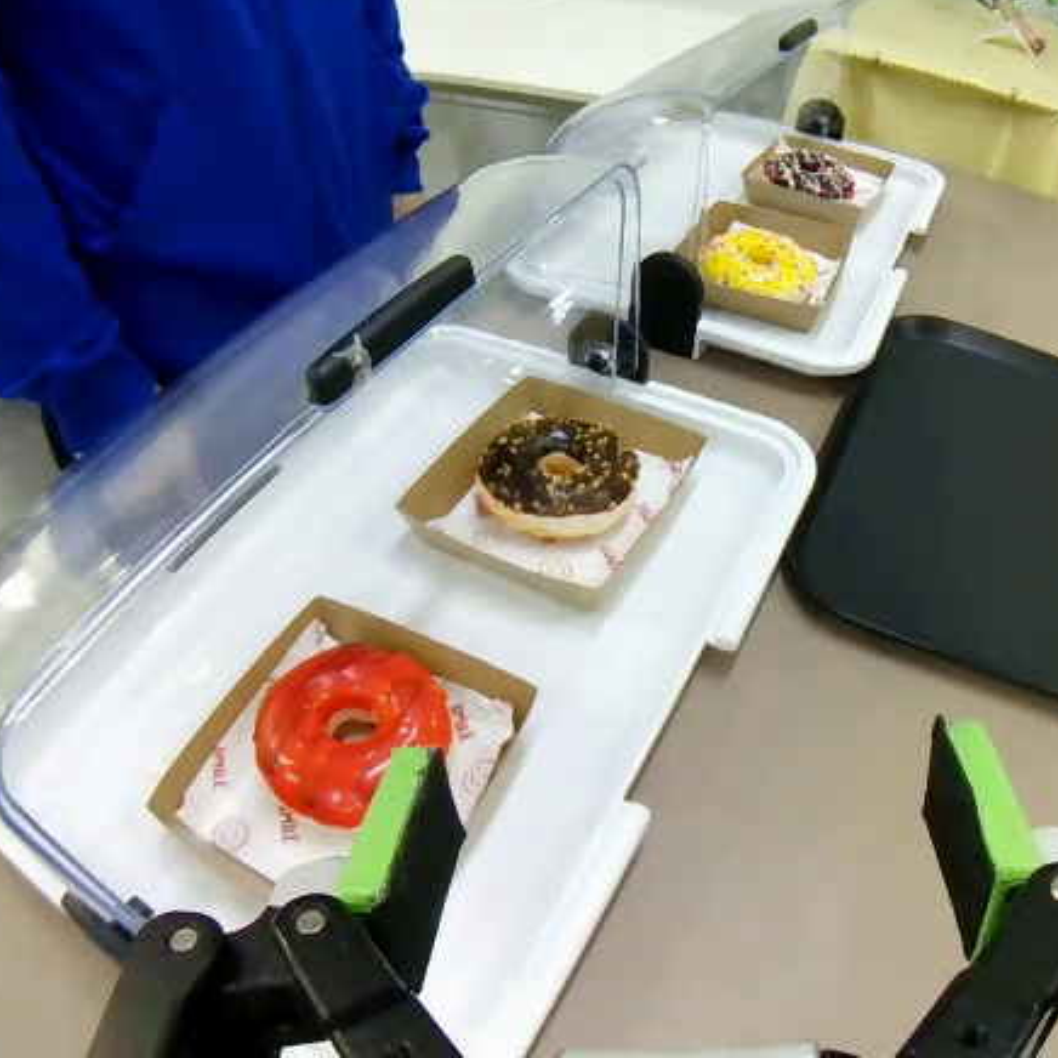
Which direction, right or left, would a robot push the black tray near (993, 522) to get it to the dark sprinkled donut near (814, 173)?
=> Left.
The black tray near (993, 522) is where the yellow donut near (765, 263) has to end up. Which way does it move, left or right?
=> Right.
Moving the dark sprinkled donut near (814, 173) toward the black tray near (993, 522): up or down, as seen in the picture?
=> Down.
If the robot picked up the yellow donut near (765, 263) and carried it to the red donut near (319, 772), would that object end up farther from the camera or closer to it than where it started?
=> Closer.
